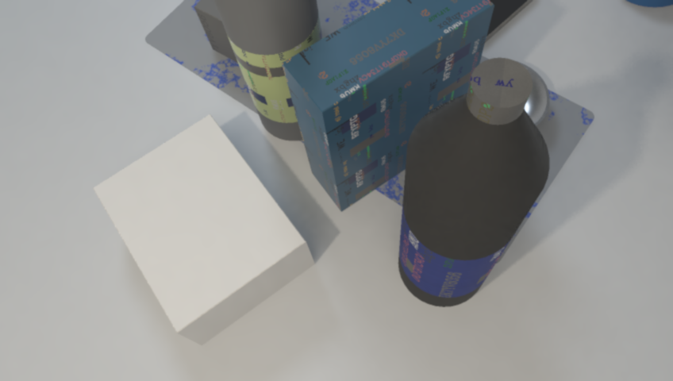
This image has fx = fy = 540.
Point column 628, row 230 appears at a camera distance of 0.551 m.
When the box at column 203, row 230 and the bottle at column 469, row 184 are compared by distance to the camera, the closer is the bottle.
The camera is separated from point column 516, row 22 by 0.670 m.
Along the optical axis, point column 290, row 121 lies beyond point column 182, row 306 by 0.105 m.
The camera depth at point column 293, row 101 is 0.471 m.
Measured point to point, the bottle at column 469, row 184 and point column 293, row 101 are 0.212 m apart.
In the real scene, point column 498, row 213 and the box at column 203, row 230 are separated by 0.293 m, point to point.
